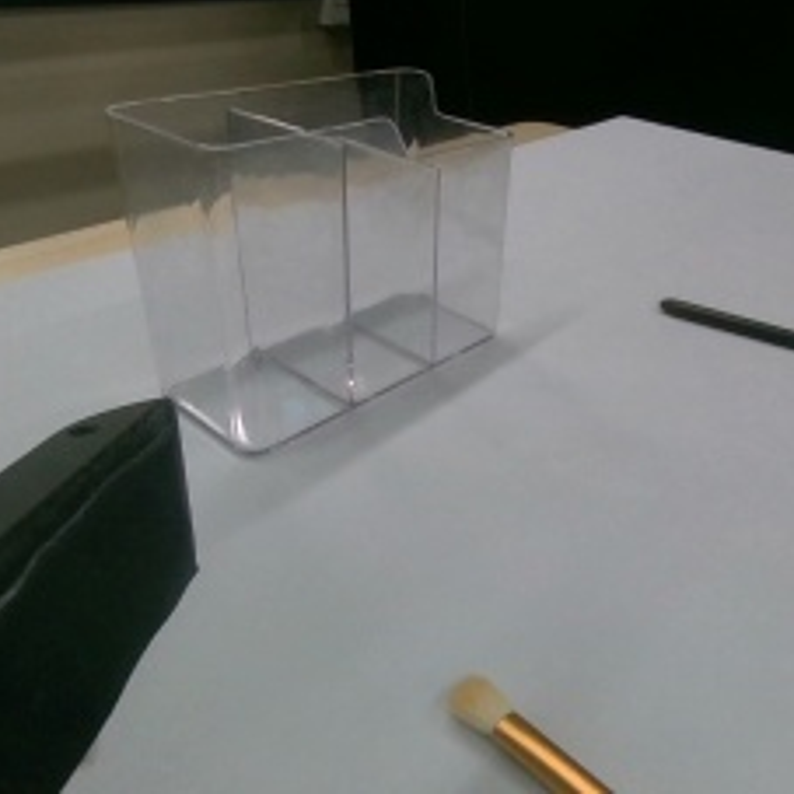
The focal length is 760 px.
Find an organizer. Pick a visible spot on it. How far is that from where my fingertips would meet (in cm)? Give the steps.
Where the fingertips would meet: pixel (547, 424), depth ≈ 11.4 cm
Organizer: pixel (316, 194), depth ≈ 22.2 cm
Forward = object depth − fingertip depth = 22.2 − 11.4 = 10.8 cm
Right of the fingertips ≈ -5.8 cm
Down from the fingertips ≈ -6.0 cm
Total distance = √(forward² + right² + down²) = √(10.8² + (-5.8)² + (-6.0)²) = 13.6 cm
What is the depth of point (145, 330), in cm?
31.5
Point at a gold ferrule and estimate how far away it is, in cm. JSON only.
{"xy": [522, 739], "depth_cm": 16.0}
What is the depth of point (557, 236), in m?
0.43
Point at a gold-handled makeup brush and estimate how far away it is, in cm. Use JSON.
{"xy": [480, 704], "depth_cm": 16.7}
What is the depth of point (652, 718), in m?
0.17
